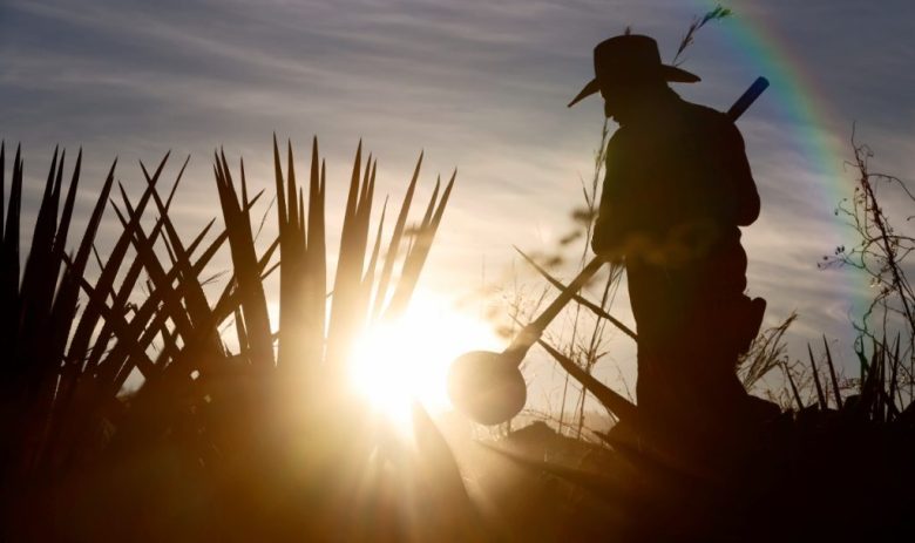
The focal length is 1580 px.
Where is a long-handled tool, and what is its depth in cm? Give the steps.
Position in the image: (500, 371)
Edges: (462, 411), (765, 80)
Apparent size = sqrt((765 - 462)^2 + (411 - 80)^2) = 449 px
Physical size ≈ 114.9 cm
Depth = focal length * physical size / apparent size = 1580 * 114.9 / 449 = 404.3 cm
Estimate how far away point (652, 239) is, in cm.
523.2
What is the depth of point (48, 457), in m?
2.66
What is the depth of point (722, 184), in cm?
507.1
